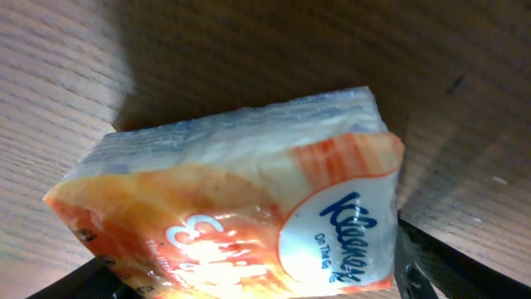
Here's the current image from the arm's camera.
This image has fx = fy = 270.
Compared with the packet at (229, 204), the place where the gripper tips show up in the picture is lower.
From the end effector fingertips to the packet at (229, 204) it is 0.046 m.
